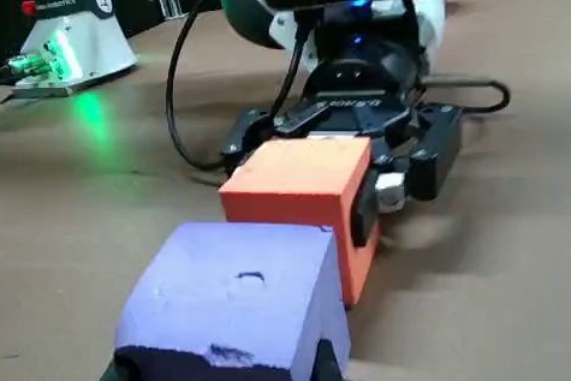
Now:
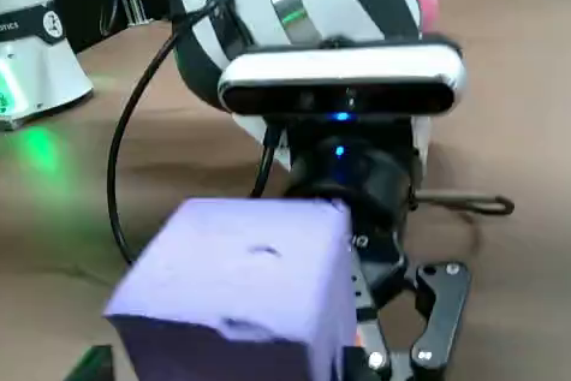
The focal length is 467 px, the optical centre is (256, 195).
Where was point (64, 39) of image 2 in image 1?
[113, 15]
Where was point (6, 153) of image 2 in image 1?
[63, 113]
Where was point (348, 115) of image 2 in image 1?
[363, 1]
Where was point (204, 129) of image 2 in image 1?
[241, 81]
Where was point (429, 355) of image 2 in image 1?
[423, 151]
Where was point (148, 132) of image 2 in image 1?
[190, 87]
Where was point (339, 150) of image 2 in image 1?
[357, 40]
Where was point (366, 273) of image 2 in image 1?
[381, 118]
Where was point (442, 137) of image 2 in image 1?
[457, 70]
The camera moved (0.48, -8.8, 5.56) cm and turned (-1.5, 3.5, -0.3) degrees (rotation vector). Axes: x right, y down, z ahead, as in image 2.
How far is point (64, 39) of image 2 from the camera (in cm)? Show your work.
Same point in image 1: (113, 15)
Lens distortion: small
Without the rotation = (113, 15) rotated by (1.5, -3.5, 0.3) degrees = (80, -4)
Shift in y = -4 - 39 = -43 px
Pixels from centre = -4 - 195 = -199 px
Depth = (focal length × move down - pixels from centre × move ahead) / shift = (467 × (-8.8) - (-199) × 5.56) / (-43) = (-4109.6 - (-1106.44)) / (-43) = -3003.16 / (-43) = 69.8 cm
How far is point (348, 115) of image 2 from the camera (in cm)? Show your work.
Same point in image 1: (363, 1)
Lens distortion: small
Without the rotation = (363, 1) rotated by (1.5, -3.5, 0.3) degrees = (335, -11)
Shift in y = -11 - 115 = -126 px
Pixels from centre = -11 - 195 = -206 px
Depth = (focal length × move down - pixels from centre × move ahead) / shift = (467 × (-8.8) - (-206) × 5.56) / (-126) = (-4109.6 - (-1145.36)) / (-126) = -2964.24 / (-126) = 23.5 cm
